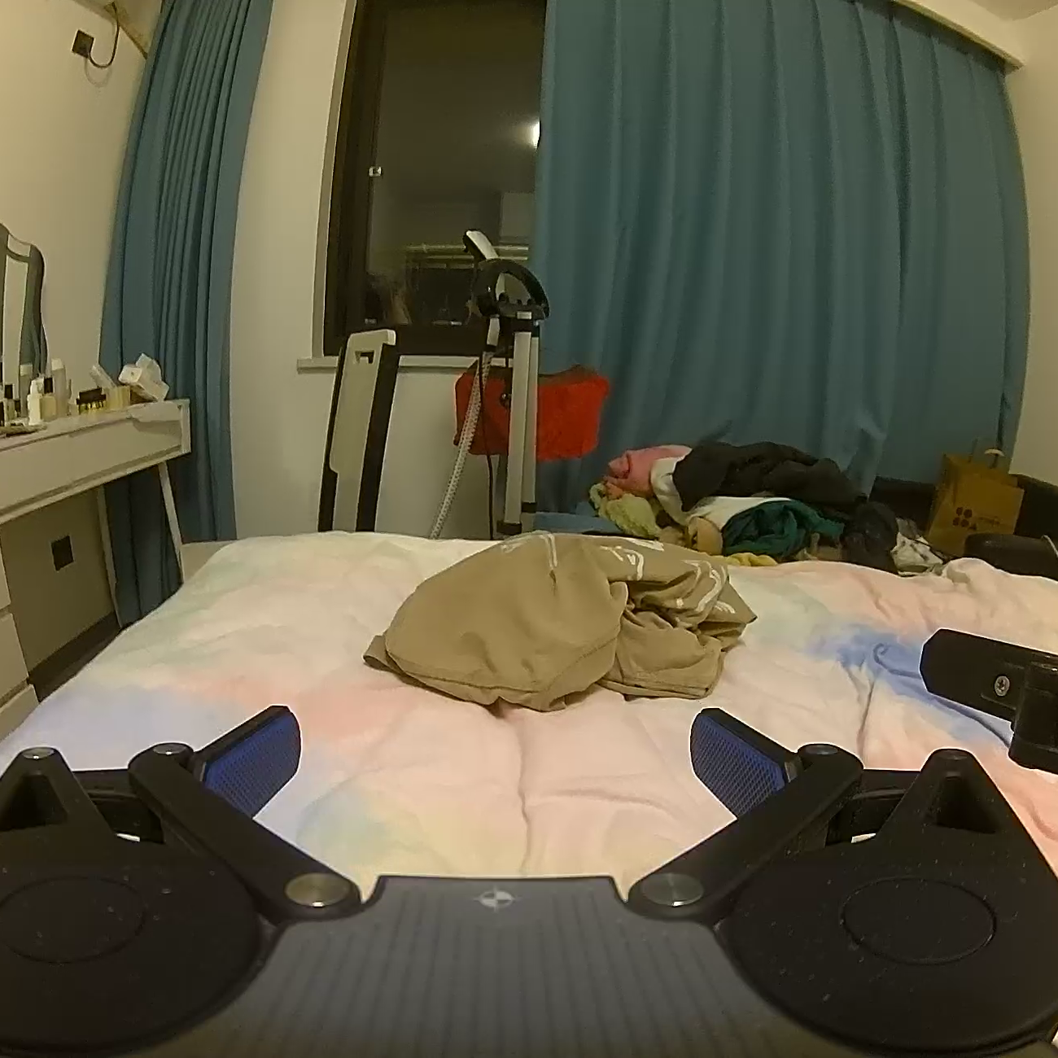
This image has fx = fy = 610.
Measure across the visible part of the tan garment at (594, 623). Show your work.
True size ≈ 31.5 cm
Endpoints: (396, 613), (740, 632)
Apparent size = √((740 − 396)² + (632 − 613)²) = 345 px
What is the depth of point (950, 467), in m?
1.43
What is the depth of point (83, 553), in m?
1.69
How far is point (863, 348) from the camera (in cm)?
145.8
